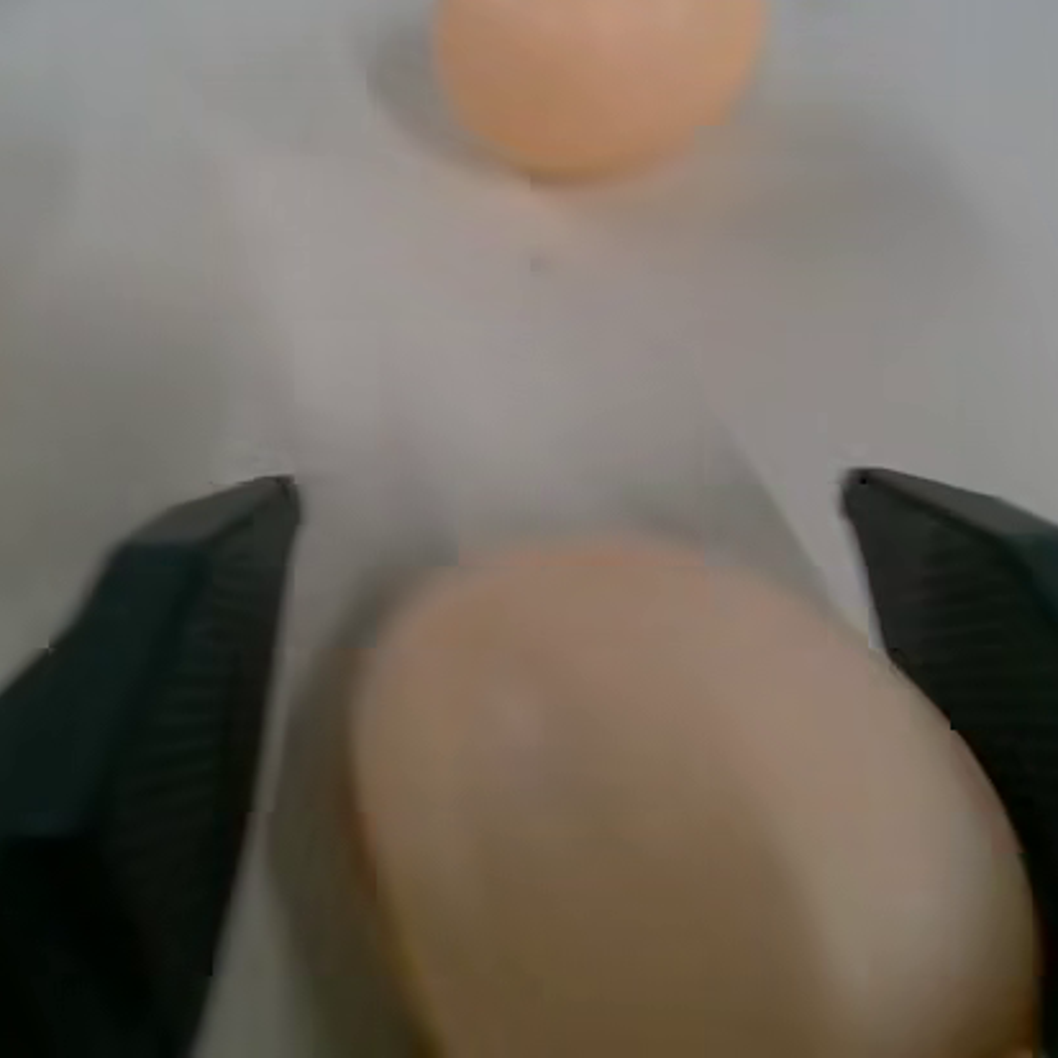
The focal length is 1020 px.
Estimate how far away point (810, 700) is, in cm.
7.0
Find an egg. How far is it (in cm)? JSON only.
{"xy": [669, 821], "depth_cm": 6.5}
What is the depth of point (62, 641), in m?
0.07
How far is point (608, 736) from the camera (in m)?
0.07
